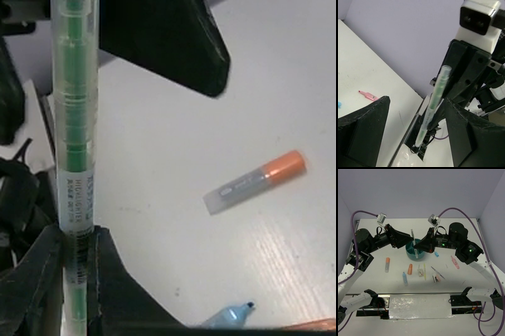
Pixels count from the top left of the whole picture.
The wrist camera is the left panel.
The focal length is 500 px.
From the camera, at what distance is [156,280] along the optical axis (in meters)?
0.564

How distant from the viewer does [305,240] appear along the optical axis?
0.539m

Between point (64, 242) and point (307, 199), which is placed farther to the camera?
point (307, 199)

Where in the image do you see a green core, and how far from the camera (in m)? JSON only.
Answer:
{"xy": [73, 91], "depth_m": 0.103}

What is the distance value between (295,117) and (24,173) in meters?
0.329

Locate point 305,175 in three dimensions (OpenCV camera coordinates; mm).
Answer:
(151, 9, 578)

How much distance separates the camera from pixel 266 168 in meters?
0.583

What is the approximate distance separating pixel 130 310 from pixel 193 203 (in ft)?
1.710

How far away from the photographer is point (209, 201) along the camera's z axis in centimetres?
59.6

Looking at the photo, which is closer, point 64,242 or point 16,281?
point 16,281

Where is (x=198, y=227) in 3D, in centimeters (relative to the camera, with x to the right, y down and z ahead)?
(3.4, 6.9, 58.5)

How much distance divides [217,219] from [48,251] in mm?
477

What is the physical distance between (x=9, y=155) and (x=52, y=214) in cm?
14.5

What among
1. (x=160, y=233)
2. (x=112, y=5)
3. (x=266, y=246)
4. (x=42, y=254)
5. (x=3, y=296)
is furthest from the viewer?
(x=160, y=233)

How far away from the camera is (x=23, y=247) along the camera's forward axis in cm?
58.6

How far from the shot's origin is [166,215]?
0.604 metres

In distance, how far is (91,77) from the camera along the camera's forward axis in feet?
0.337

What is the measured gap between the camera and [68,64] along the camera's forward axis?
100mm
